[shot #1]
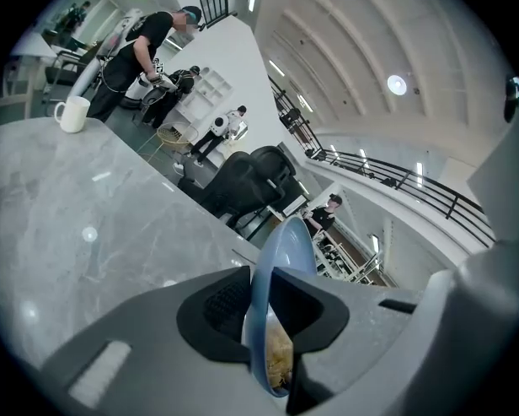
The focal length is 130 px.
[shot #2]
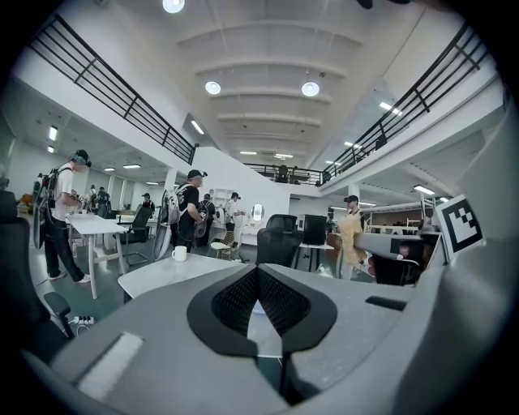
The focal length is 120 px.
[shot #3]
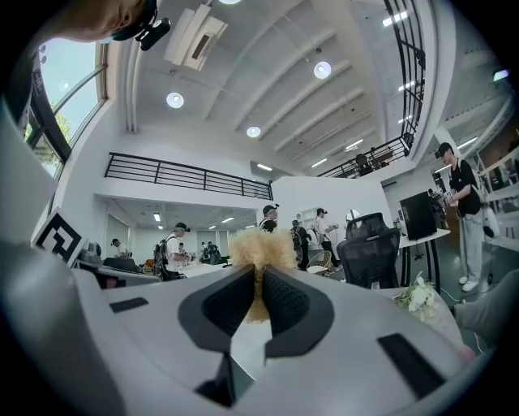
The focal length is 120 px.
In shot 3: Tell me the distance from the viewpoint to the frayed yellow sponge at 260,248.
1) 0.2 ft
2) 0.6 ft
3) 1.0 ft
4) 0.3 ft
4
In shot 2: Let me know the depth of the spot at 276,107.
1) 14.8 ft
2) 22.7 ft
1
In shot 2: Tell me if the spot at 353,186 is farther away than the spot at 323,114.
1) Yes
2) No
2
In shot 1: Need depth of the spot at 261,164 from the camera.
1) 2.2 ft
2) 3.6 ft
1
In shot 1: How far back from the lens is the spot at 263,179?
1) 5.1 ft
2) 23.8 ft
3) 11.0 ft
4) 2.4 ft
4
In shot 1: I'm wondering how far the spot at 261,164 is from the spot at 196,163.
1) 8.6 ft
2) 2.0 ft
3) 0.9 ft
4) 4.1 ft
1
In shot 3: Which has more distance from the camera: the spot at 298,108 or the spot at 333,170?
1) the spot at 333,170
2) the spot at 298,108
1
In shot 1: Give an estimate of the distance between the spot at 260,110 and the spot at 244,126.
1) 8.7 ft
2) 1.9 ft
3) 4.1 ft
2
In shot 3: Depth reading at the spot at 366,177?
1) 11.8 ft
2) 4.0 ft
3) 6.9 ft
1
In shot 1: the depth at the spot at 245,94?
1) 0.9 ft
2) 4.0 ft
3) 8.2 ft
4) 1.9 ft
3
